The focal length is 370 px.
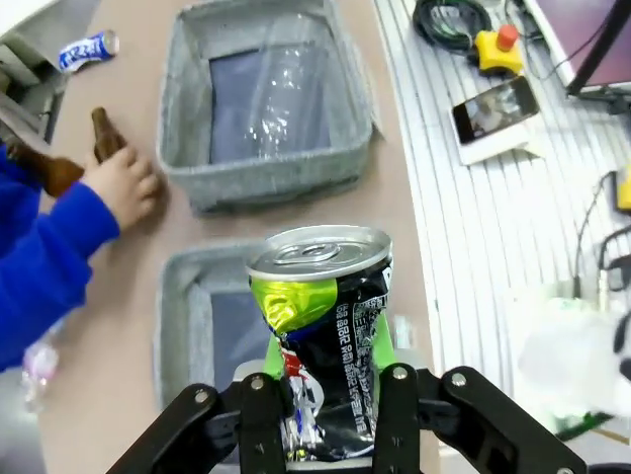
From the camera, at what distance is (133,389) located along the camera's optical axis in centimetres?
41.1

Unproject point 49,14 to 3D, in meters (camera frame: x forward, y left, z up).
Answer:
(1.268, 1.374, 1.153)

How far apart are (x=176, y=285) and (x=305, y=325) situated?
32.2 cm

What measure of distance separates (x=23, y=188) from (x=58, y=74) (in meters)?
1.902

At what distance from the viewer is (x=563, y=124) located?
0.555m

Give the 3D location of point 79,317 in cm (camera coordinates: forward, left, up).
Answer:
(44.6, 34.2, -11.6)

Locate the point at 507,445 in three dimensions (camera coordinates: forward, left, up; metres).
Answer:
(0.073, -0.048, -0.052)

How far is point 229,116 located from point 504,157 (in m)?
0.448

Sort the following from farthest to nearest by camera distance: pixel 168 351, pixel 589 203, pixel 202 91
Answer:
pixel 589 203 → pixel 202 91 → pixel 168 351

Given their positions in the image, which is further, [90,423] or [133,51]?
[133,51]

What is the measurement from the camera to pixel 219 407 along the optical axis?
0.326ft

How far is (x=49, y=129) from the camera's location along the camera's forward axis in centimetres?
169.4

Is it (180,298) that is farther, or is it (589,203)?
(589,203)

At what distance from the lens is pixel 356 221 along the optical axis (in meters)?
0.425

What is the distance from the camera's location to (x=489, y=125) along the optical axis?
0.518m

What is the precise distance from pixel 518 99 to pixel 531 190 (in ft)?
0.504

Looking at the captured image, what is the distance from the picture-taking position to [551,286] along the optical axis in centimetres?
49.0

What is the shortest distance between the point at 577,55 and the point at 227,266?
73.5cm

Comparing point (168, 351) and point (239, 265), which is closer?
point (168, 351)

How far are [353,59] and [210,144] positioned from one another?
21.4 centimetres

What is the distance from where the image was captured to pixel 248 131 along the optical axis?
46.6 cm

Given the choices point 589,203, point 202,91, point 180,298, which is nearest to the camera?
point 180,298

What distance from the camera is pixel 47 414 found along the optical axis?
0.417 m
